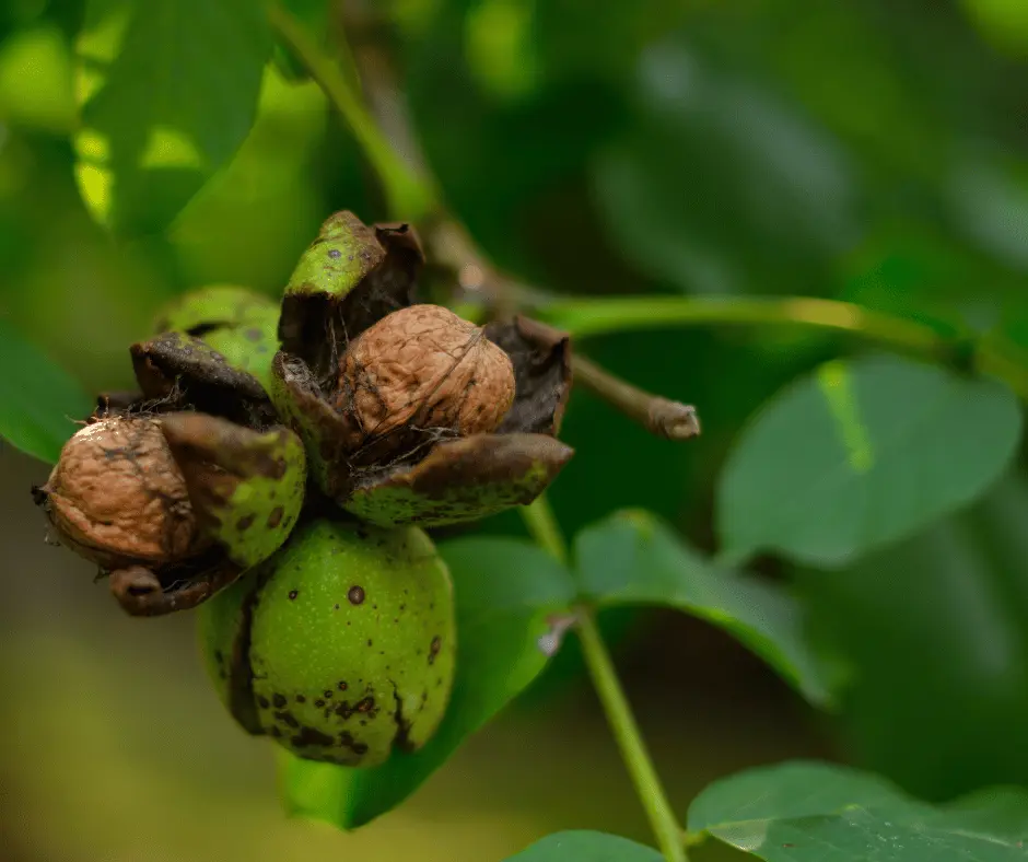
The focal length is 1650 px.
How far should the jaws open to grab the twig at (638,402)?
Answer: 0.005 meters.
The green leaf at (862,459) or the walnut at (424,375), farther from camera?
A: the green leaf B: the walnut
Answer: A
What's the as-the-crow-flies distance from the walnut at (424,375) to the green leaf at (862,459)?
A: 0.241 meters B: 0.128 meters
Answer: B
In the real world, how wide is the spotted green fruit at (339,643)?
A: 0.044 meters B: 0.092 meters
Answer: A
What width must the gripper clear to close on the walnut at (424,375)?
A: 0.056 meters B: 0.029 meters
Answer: B
